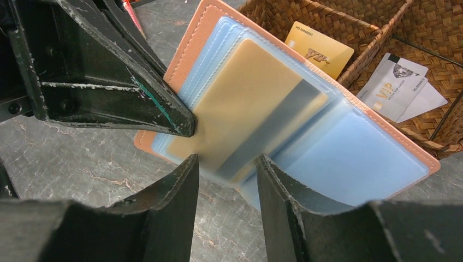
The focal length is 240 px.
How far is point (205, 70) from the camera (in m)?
0.12
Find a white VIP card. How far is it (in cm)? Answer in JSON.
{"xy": [392, 87], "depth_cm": 29.5}
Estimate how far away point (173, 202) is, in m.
0.08
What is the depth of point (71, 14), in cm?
10.5
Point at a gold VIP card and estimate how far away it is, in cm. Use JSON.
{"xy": [328, 54], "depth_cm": 29.6}
